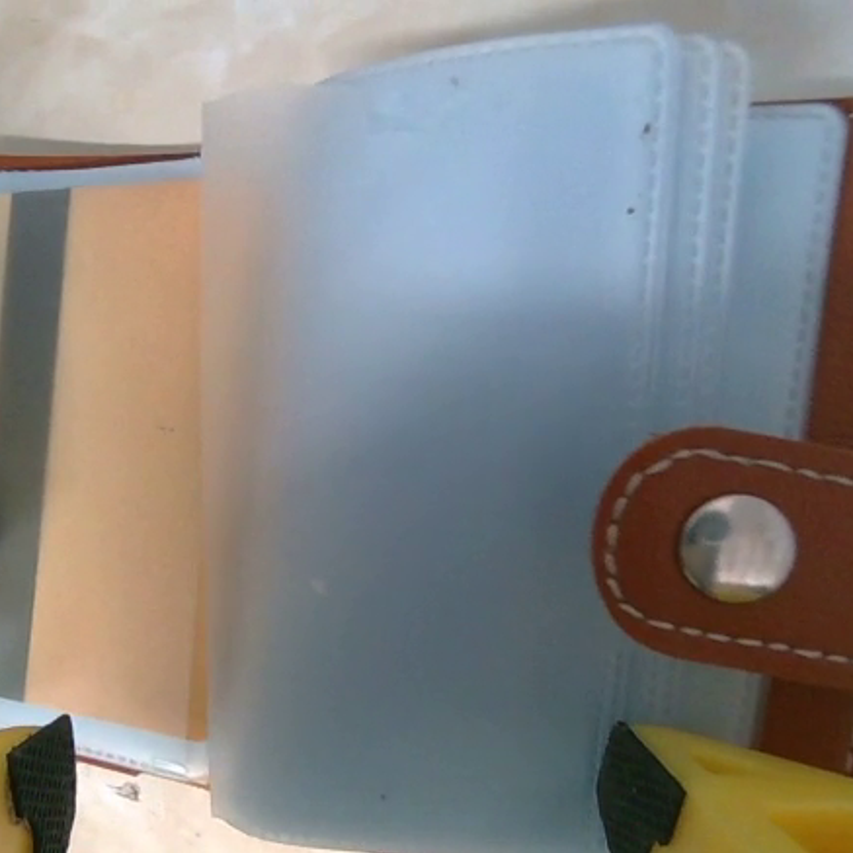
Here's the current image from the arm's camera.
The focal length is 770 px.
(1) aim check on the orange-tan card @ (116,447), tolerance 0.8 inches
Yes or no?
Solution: no
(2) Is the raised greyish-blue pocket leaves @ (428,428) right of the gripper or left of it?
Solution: right
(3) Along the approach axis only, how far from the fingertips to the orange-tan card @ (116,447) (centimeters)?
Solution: approx. 4.4 centimeters
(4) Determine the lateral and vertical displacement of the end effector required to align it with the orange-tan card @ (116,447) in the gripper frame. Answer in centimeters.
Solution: 3.5 centimeters left and 2.3 centimeters up
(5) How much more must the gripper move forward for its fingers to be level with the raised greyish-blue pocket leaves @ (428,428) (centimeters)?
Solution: approx. 1.9 centimeters
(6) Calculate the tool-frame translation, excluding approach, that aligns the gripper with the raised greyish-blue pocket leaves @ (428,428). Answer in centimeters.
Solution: 1.1 centimeters right and 3.6 centimeters up
